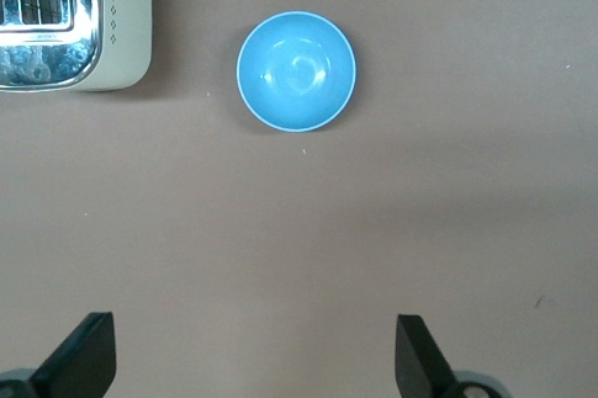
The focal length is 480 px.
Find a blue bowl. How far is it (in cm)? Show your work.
Location: (296, 62)
Edges: (296, 11), (296, 131)
Apparent size = 131 - 11 = 120 px
Physical size ≈ 13.8 cm
Distance = focal length × physical size / apparent size = 480 × 13.8 / 120 = 55.2 cm
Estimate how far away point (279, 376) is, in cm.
65.1
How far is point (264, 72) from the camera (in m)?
0.576
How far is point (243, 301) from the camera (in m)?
0.636
